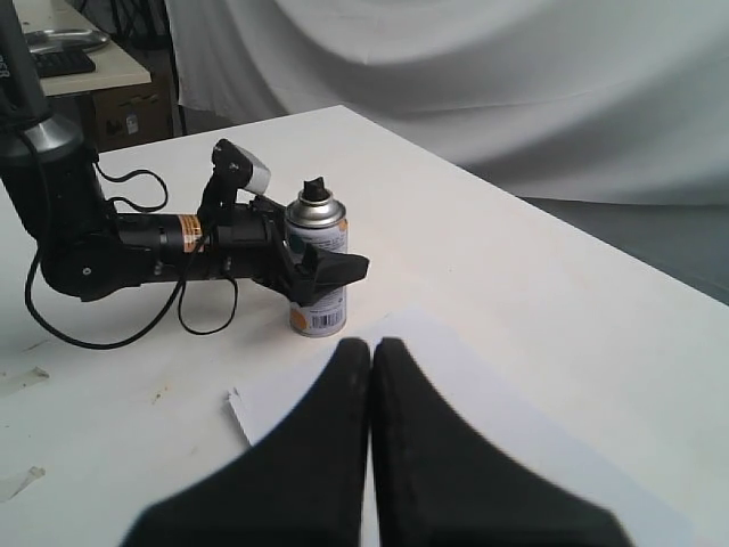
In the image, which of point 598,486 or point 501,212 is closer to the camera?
point 598,486

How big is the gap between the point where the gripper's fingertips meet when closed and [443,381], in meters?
0.406

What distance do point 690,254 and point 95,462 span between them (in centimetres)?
86.6

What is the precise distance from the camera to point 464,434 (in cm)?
7.9

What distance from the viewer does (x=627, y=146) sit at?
89.4 cm

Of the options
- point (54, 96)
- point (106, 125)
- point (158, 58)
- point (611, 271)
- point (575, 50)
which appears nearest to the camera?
point (611, 271)

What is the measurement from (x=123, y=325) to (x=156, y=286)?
0.213 ft

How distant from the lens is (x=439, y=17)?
3.543 ft

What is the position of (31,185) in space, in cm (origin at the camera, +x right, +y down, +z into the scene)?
(-22.6, -4.5, 38.6)

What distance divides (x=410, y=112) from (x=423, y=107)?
48 mm

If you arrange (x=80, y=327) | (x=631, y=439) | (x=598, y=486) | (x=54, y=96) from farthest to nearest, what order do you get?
(x=54, y=96) > (x=80, y=327) > (x=631, y=439) > (x=598, y=486)

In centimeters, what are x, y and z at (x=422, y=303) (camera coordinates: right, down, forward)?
(6.3, 5.7, 60.6)

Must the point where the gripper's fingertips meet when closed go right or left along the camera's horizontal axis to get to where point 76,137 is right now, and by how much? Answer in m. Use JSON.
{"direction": "left", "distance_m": 0.203}

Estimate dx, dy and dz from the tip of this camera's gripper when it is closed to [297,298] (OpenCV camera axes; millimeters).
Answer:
(-59, 7, 367)

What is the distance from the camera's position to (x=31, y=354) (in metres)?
0.526

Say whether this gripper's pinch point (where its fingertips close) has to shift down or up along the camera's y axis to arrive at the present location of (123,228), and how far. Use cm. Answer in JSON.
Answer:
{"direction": "up", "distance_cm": 5.1}

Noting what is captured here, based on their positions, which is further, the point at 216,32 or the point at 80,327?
the point at 216,32

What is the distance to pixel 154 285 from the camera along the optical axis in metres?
0.618

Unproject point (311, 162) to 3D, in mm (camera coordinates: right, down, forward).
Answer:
(-84, -143, 902)

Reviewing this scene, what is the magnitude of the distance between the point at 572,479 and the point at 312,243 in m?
0.276

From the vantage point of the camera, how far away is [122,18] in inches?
176.67

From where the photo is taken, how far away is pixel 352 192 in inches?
32.43

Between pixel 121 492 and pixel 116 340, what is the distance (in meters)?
0.172

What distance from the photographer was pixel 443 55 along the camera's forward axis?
1097 mm

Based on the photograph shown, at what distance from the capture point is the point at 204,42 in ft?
6.995

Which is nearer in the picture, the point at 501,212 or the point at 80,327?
the point at 80,327

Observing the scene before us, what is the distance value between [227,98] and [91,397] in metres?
1.892
